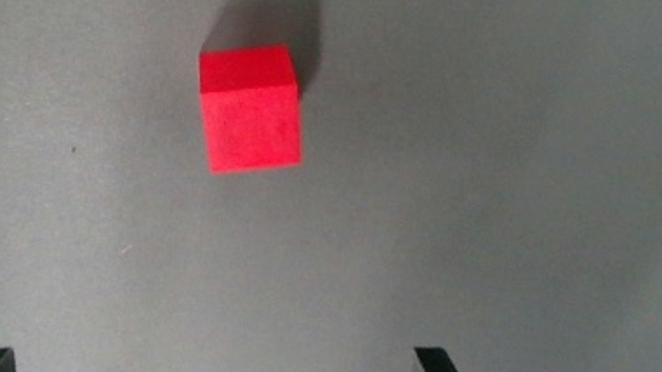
the red cube located at (x=249, y=86)_width	3.5 cm
